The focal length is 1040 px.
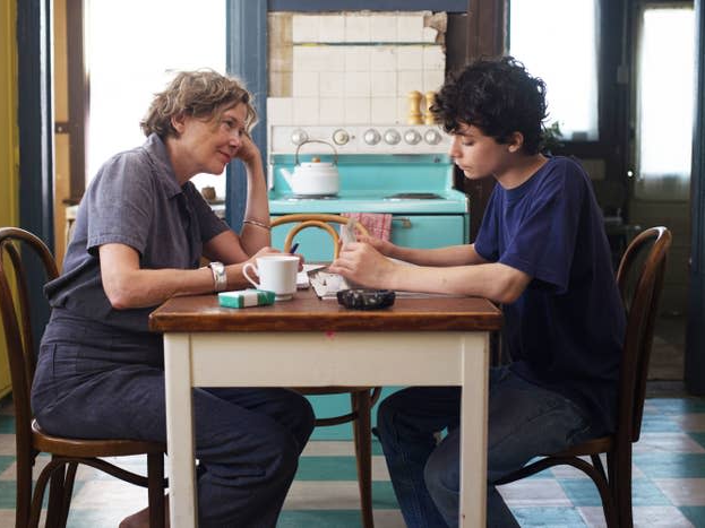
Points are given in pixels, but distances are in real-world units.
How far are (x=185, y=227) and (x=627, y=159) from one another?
5167mm

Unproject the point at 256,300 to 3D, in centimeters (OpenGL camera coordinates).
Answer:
(-18, -7, -189)

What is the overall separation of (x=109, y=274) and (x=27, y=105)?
272 centimetres

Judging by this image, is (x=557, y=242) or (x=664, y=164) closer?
(x=557, y=242)

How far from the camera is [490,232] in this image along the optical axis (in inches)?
98.6

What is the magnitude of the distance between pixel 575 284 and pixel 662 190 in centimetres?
512

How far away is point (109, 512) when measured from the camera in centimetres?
307

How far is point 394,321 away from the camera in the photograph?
1.79 meters

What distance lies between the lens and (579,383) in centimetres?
214

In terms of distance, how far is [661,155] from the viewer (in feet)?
22.9

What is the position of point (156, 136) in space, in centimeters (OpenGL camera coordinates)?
(-45, 29, -238)

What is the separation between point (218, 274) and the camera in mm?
2082

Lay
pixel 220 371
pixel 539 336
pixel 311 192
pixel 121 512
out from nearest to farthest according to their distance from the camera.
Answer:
1. pixel 220 371
2. pixel 539 336
3. pixel 121 512
4. pixel 311 192

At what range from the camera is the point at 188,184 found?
256cm

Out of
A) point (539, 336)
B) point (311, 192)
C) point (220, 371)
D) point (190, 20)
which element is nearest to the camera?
point (220, 371)

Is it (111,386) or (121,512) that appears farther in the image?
(121,512)

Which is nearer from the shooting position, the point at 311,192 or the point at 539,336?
the point at 539,336

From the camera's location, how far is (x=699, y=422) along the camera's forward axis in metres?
4.12

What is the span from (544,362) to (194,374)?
0.77 m

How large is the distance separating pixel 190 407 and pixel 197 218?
794mm

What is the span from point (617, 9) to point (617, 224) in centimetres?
144

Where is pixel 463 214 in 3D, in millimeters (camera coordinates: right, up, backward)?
(427, 192, -4001)

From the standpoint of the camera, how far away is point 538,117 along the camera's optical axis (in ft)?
7.26
